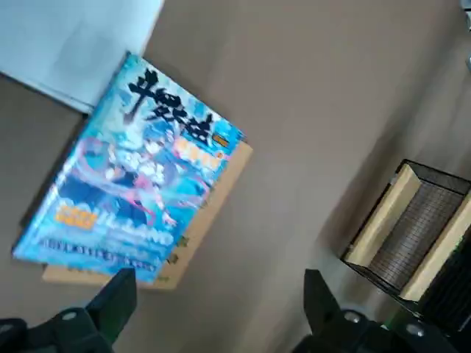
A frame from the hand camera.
Input: Robot, how far are your fingertips from the book at (148, 157)? Roughly is fine. Write numbers in words.
Output: One hundred seventy-two millimetres
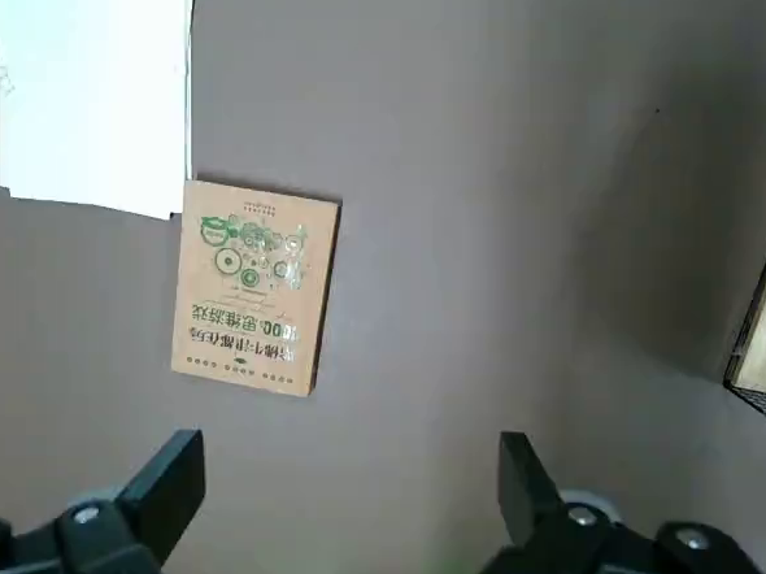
Input: Robot, how far are your fingertips from the tan-brown book at (256, 248)? Roughly is fine. Write numbers in words.
Output: Four hundred thirty-nine millimetres
